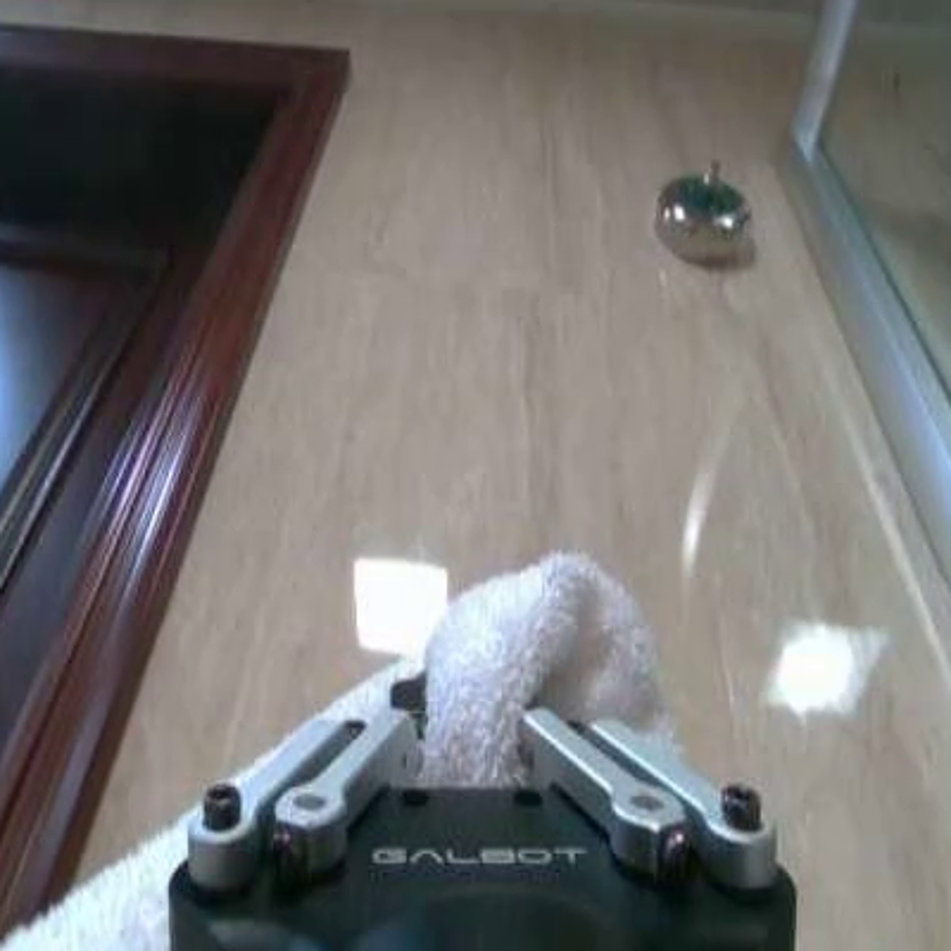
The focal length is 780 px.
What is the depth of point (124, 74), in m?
0.899
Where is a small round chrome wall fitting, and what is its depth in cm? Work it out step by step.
Position in the image: (702, 215)
Opposite edges: (654, 221), (751, 211)
Size in the image = sqrt((751 - 654)**2 + (221 - 211)**2) = 98 px
True size ~ 8.8 cm
Distance = focal length * true size / size in the image = 780 * 8.8 / 98 = 70.0 cm
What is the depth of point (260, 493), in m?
0.522
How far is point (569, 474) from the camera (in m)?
0.527
